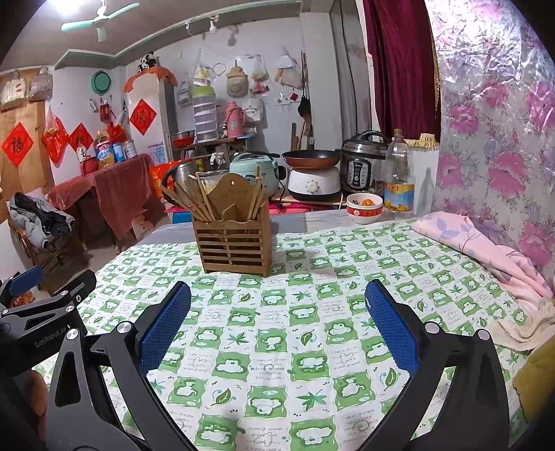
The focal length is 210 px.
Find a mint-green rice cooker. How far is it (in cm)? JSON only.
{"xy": [243, 165], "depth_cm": 84.4}
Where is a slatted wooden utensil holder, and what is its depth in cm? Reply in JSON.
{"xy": [230, 246], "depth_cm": 40.7}
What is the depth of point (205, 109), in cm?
182.0
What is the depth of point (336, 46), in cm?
160.2
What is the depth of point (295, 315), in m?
0.30
